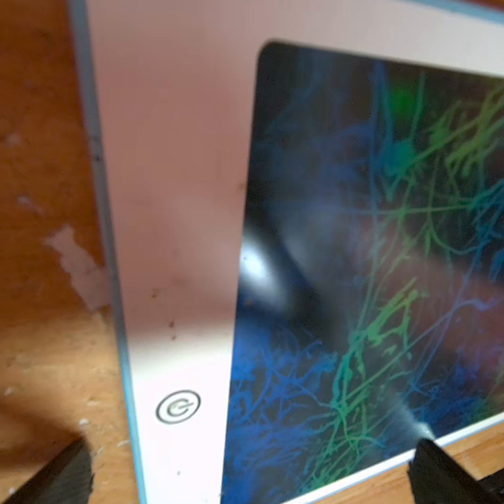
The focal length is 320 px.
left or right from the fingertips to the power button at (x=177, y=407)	left
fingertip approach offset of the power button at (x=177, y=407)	6 millimeters
